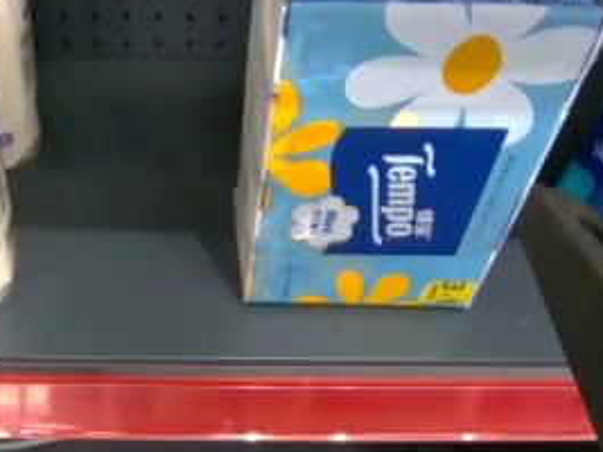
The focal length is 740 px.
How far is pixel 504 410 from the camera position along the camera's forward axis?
17.16 inches

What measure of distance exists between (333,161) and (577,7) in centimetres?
11.4

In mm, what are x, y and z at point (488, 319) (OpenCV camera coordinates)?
(105, 54, 449)

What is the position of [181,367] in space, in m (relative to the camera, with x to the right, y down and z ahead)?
(-0.065, 0.076, 0.396)

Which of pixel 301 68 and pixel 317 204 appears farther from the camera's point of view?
pixel 317 204

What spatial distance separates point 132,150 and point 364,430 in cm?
23.6

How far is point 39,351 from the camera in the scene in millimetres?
386

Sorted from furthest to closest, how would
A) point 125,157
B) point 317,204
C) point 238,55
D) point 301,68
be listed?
point 238,55 > point 125,157 > point 317,204 > point 301,68

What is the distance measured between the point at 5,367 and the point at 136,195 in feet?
0.471

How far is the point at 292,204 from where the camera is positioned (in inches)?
14.34

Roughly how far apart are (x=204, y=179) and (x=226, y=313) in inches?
4.29

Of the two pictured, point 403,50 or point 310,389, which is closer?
point 403,50

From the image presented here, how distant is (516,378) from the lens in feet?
1.408

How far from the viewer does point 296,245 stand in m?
0.388

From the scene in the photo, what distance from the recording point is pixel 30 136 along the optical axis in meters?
0.470

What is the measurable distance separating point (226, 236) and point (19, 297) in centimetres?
13.2

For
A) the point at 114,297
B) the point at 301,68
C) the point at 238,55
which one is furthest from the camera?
the point at 238,55

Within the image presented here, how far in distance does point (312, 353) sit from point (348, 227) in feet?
0.255

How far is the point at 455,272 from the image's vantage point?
42.0 centimetres

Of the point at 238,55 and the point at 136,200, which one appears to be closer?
the point at 136,200

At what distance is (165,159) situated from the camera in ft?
1.638

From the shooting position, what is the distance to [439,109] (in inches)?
13.21

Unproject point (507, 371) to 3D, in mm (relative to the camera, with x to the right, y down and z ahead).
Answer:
(110, 80, 430)
